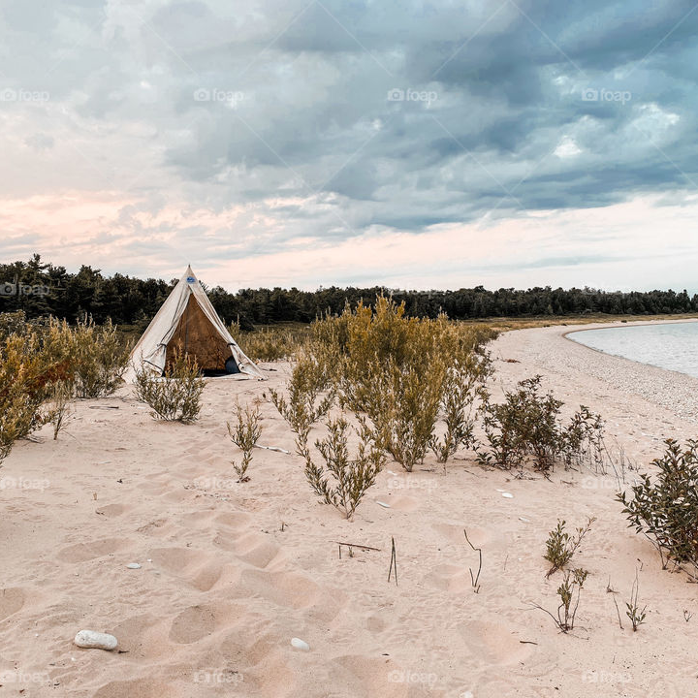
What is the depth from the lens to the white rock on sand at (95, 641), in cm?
259.8
